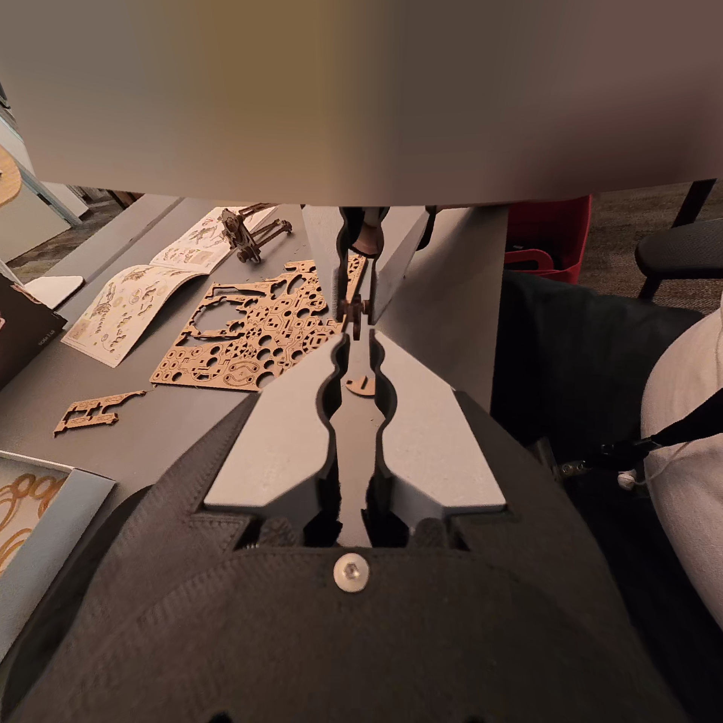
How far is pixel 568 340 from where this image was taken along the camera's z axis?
335mm

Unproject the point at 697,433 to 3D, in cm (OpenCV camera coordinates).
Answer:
(19.5, 4.2, 17.6)

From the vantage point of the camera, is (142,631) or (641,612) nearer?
(142,631)

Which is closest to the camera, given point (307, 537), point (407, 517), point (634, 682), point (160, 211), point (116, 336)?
point (634, 682)

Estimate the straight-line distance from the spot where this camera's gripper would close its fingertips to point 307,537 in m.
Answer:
0.112

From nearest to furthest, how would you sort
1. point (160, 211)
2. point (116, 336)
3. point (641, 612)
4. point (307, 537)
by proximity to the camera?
1. point (307, 537)
2. point (641, 612)
3. point (116, 336)
4. point (160, 211)

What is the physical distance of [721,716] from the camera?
0.171m

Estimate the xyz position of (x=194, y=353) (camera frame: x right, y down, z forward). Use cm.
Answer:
(-15.8, -0.7, 28.8)

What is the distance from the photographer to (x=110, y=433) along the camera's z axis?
258 millimetres

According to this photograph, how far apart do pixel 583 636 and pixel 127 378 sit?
364 millimetres

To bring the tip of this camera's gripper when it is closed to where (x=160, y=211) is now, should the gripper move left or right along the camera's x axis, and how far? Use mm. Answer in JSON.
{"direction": "left", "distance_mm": 384}

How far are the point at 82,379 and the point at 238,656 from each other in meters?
0.390

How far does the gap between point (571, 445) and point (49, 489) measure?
45.2 centimetres

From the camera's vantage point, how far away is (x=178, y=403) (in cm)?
25.9

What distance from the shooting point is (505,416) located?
34.2 centimetres

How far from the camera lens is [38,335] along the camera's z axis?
0.370 meters

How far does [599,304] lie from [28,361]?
2.213 ft

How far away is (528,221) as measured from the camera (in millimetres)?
1050

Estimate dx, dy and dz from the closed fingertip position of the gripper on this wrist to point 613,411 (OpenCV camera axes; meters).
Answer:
(0.242, 0.062, 0.138)

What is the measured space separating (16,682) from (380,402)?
22.8 centimetres

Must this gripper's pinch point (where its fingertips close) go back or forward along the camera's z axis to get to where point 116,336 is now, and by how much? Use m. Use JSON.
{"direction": "forward", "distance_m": 0.187}

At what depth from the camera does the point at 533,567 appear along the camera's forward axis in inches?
2.13

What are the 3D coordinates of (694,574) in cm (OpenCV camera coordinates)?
(20.8, 13.3, 19.0)

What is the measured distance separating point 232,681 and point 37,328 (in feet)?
1.664

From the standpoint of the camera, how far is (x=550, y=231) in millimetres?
1040

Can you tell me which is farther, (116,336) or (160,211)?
(160,211)

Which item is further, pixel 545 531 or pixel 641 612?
pixel 641 612
